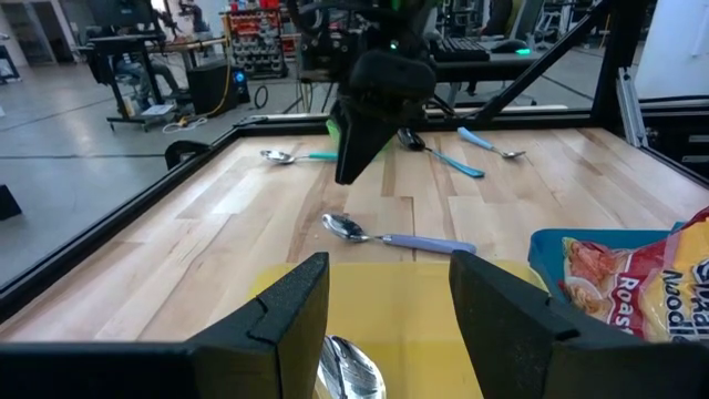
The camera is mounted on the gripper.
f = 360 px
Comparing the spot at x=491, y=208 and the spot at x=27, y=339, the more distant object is the spot at x=491, y=208.
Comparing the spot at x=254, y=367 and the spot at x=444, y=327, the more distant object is the spot at x=444, y=327.
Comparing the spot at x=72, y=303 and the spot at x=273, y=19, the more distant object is the spot at x=273, y=19.
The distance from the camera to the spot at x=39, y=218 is 2.44 meters.
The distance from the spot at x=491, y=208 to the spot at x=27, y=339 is 0.47 meters.
